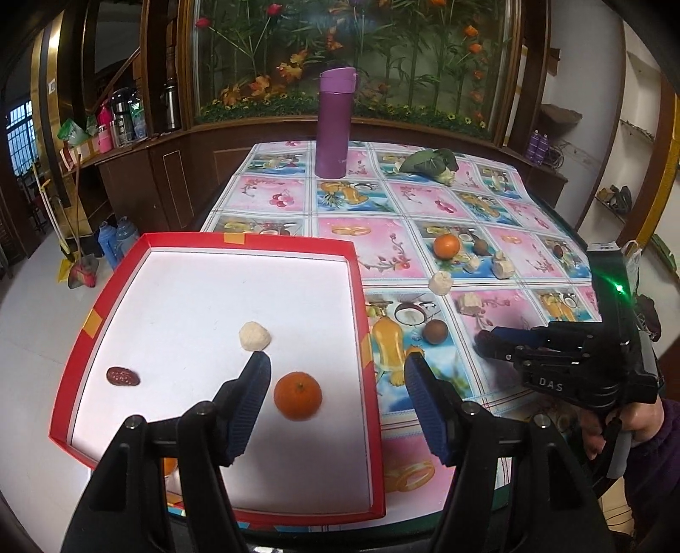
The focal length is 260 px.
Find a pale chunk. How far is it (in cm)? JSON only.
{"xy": [254, 336], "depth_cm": 19.9}
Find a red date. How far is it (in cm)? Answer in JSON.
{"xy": [122, 377], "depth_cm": 15.2}
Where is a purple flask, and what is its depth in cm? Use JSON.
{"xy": [334, 123], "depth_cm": 40.8}
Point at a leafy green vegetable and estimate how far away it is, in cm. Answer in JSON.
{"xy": [432, 164], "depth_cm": 51.1}
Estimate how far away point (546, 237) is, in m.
0.423
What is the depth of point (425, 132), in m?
1.177
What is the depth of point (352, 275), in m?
0.271
